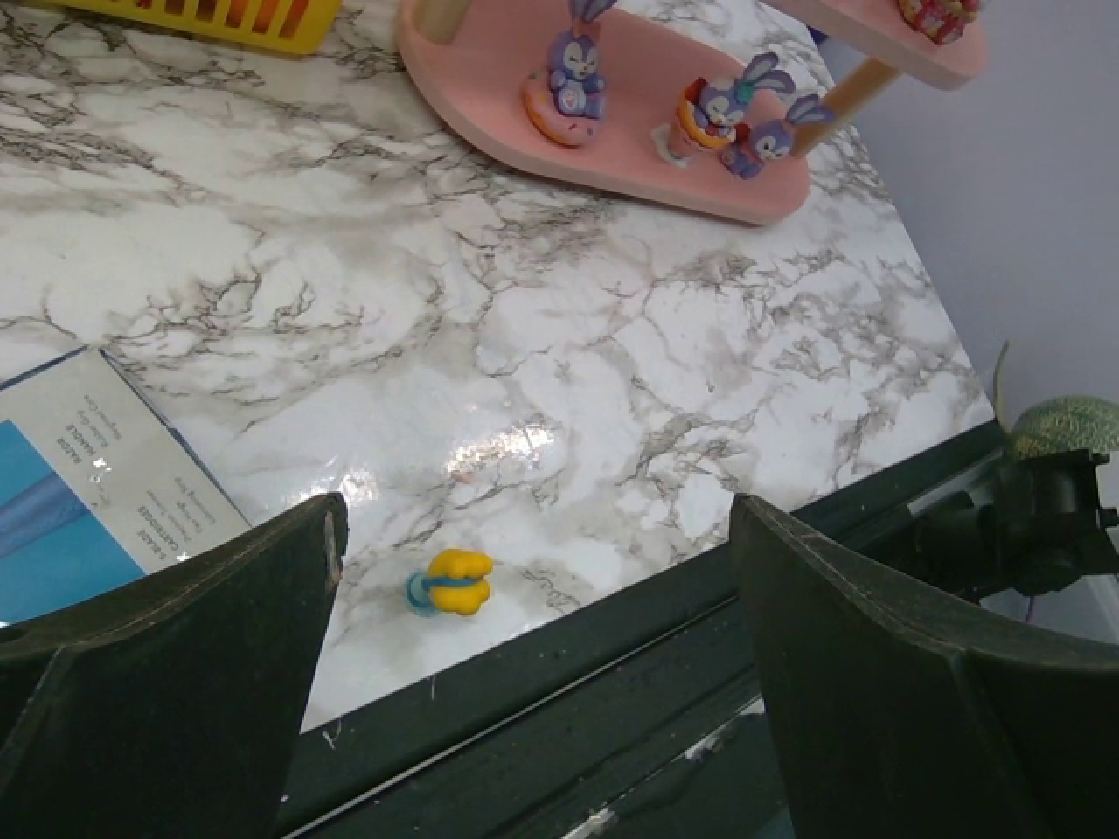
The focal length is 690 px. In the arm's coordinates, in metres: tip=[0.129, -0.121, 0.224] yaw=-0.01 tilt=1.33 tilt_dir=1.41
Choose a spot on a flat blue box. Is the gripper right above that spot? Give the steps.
Flat blue box: pixel (70, 507)
Going straight down, the gripper lands at: (312, 628)
Offset right in the picture ≈ -0.102 m
Offset up in the picture ≈ 0.035 m
Picture right, in the arm's axes = (cos(yaw), sin(yaw)) = (cos(-0.01), sin(-0.01)) = (1.000, -0.010)
Picture up, in the arm's axes = (-sin(yaw), cos(yaw)) = (0.010, 1.000)
Move = offset right · picture right + offset up · picture up = -0.102 · (1.000, -0.010) + 0.035 · (0.010, 1.000) = (-0.102, 0.036) m
Target = tip + move = (0.129, -0.121) + (-0.102, 0.036) = (0.027, -0.085) m
Length of the move = √((-0.102)² + 0.036²) = 0.108 m
Lined up (within 0.02 m)? 0.108 ≥ 0.02, so no
